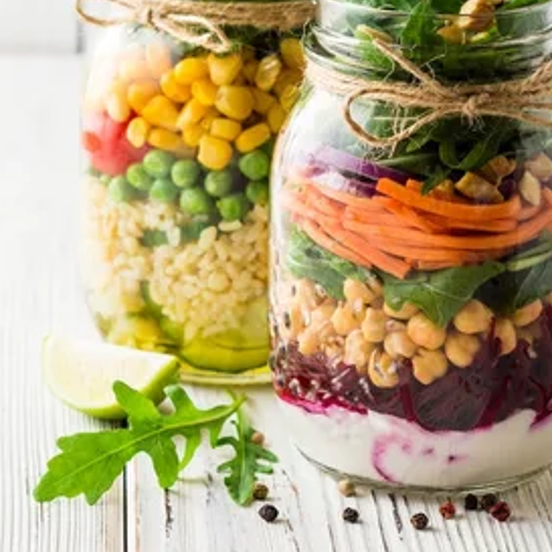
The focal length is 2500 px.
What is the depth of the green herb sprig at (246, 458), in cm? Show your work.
Edge pixels: (239, 410), (243, 506)
True size ≈ 2.8 cm
Apparent size = √((243 - 239)² + (506 - 410)²) = 96 px
Distance = focal length · true size / apparent size = 2500 · 2.8 / 96 = 72.9 cm
